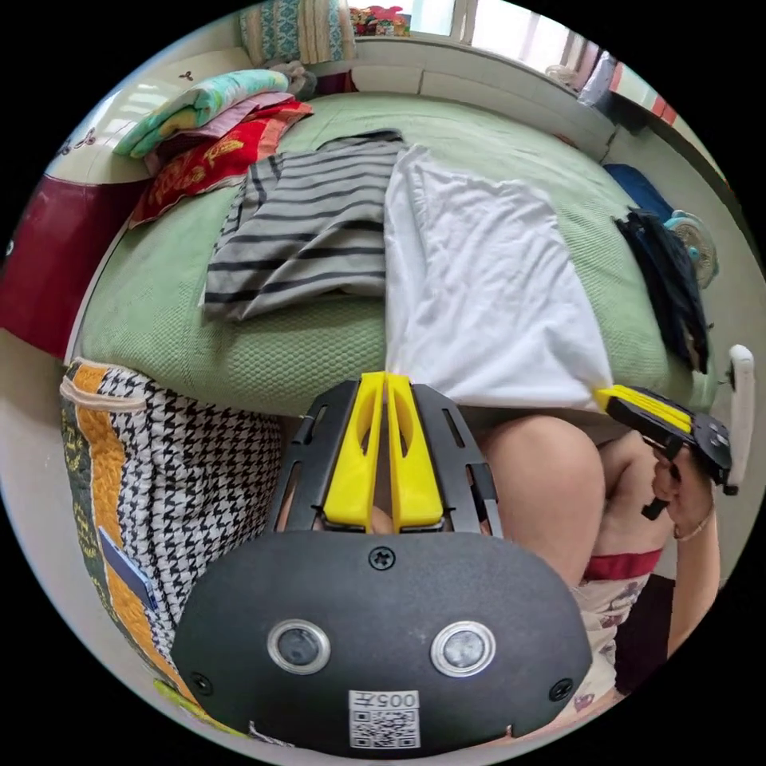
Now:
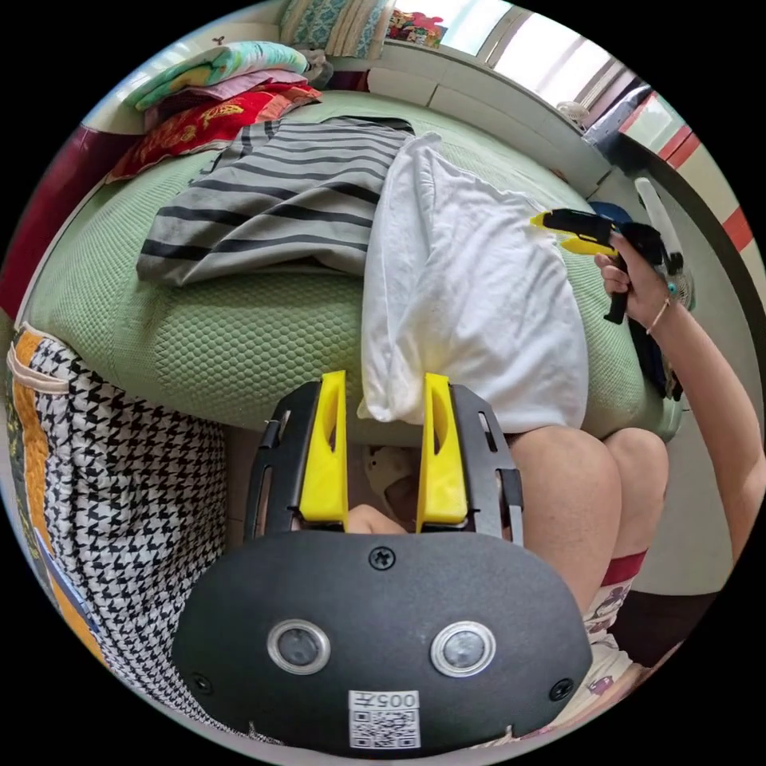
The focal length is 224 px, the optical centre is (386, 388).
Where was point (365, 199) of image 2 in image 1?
[371, 229]
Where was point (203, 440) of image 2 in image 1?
[264, 433]
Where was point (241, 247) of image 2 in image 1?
[282, 287]
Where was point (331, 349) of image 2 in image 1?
[362, 355]
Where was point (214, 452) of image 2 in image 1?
[273, 443]
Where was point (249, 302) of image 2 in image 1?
[296, 326]
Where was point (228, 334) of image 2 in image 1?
[285, 352]
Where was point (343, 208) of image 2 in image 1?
[354, 242]
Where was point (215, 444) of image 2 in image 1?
[274, 436]
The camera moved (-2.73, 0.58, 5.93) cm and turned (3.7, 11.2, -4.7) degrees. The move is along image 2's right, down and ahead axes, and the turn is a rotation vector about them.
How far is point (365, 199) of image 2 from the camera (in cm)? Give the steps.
Same point in image 1: (371, 229)
Lens distortion: too large to triangulate
Estimated depth ≈ 16.7 cm
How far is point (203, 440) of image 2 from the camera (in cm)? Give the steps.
Same point in image 1: (264, 433)
Lens distortion: too large to triangulate
Estimated depth ≈ 32.4 cm
